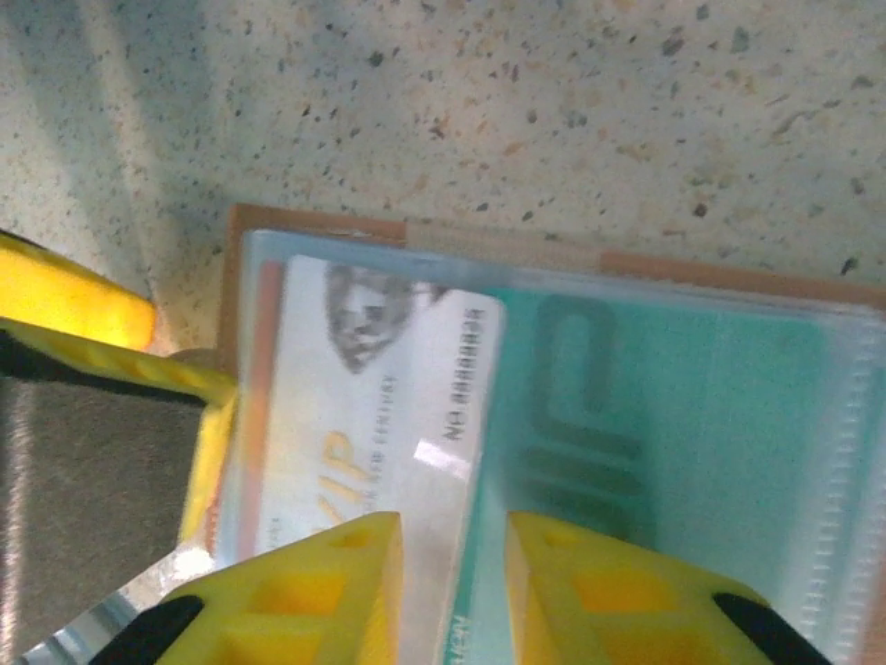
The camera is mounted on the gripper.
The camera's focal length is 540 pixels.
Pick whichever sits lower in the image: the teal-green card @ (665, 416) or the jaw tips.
the jaw tips

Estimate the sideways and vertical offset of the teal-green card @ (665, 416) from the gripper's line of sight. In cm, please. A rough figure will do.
3 to the right; 2 up

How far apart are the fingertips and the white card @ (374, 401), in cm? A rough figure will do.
3

